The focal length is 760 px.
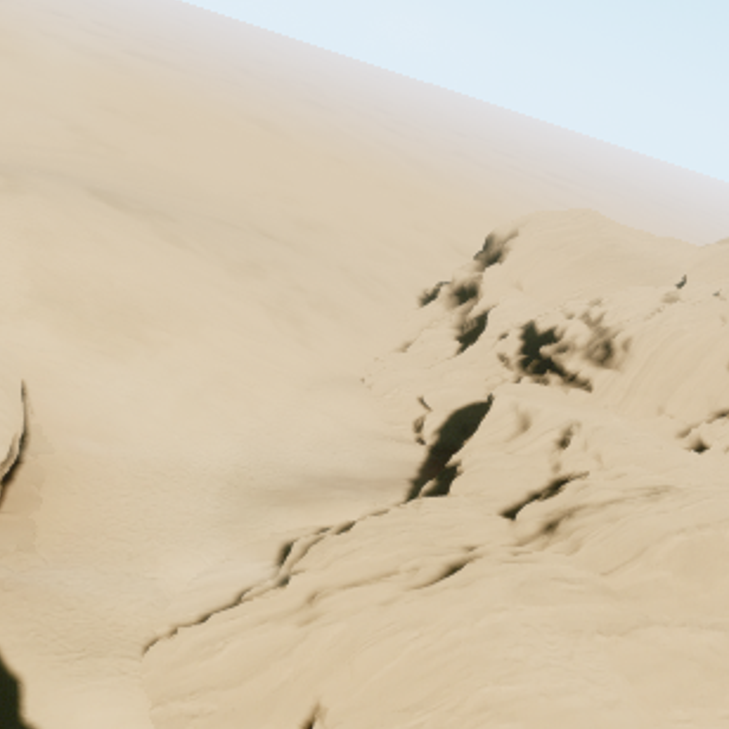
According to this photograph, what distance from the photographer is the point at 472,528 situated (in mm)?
33797

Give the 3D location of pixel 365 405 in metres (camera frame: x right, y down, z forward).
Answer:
(-0.31, 3.35, 57.17)

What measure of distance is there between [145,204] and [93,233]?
63.2 ft

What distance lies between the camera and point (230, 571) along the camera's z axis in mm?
34091

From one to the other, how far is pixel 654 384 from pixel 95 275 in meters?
35.4

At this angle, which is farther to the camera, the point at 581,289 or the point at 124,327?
the point at 581,289

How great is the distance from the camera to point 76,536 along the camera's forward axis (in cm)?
3365

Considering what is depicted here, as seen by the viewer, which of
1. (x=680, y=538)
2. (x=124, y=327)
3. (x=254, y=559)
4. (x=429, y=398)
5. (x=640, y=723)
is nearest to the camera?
(x=640, y=723)

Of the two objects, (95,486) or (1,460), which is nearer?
(1,460)

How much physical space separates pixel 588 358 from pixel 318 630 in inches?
1220

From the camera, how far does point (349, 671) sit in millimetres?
26045

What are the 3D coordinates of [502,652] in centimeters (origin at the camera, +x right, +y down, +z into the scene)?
(440, 957, 2508)

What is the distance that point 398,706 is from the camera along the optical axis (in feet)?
80.8

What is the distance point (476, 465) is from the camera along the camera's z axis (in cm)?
3991

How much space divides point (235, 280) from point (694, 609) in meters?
43.8

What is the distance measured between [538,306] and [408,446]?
2088 cm

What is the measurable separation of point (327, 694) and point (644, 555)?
12.7 m

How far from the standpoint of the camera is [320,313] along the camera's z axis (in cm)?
6960

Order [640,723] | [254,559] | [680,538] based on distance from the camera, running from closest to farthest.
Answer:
[640,723]
[680,538]
[254,559]

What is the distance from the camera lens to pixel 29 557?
31.6 m

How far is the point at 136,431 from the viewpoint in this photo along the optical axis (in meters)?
41.3

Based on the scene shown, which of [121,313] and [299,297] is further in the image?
[299,297]

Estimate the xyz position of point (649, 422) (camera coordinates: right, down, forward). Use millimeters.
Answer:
(15807, 3720, 46965)
